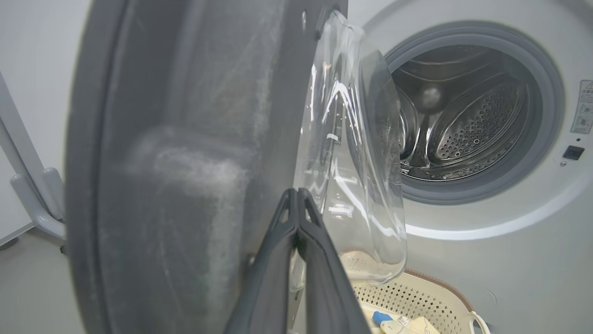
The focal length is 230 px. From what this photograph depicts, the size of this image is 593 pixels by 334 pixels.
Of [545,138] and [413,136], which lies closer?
[545,138]

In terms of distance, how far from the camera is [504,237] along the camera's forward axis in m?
0.422

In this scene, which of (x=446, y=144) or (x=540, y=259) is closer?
(x=540, y=259)

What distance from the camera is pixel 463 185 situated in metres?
0.446

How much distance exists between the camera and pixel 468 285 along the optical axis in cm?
49.7

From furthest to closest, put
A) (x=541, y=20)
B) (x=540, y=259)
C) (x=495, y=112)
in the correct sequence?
(x=495, y=112), (x=540, y=259), (x=541, y=20)

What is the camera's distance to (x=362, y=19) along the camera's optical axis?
37.3 centimetres

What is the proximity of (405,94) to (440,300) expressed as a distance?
55.7 cm

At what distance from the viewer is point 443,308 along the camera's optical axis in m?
0.484

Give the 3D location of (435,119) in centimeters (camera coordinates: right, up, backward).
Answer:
(44.0, 12.9, -70.9)

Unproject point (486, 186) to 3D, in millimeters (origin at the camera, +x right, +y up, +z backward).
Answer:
(358, -48, -418)

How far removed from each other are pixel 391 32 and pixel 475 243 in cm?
44.2

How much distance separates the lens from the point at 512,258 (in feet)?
1.412

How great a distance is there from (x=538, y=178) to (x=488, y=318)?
1.204ft

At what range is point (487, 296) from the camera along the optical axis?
1.601 feet

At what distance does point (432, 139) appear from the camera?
0.735 m

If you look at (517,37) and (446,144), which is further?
(446,144)

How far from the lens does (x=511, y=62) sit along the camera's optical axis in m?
0.334

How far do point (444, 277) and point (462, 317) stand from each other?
0.282 feet

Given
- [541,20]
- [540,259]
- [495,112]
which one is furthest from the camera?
[495,112]

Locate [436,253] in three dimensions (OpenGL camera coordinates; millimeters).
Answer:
(313, -206, -499)

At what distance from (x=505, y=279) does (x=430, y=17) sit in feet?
1.759

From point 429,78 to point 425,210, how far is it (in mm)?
392
